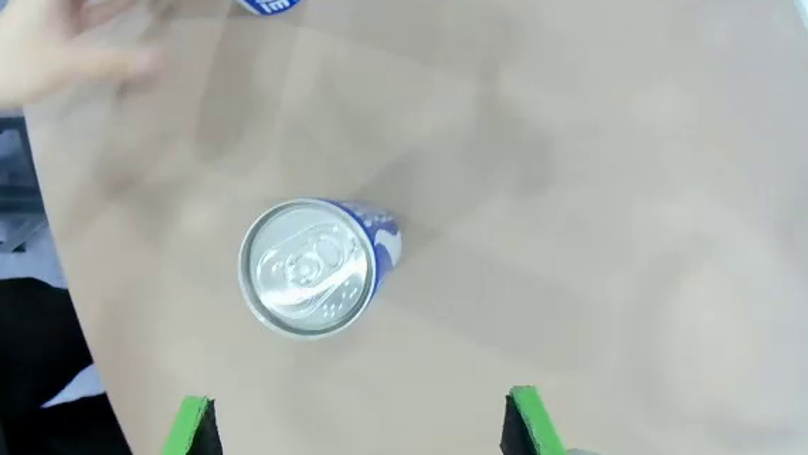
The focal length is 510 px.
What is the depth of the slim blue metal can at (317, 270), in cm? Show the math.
Real size ≈ 5.2 cm
Opposite edges: (306, 337), (329, 200)
Size in pixels = sqrt((329 - 306)^2 + (337 - 200)^2) = 139 px
Depth = focal length * real size / size in pixels = 510 * 5.2 / 139 = 19.1 cm
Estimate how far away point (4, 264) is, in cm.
136.1
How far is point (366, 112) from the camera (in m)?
0.30
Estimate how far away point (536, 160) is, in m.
0.29
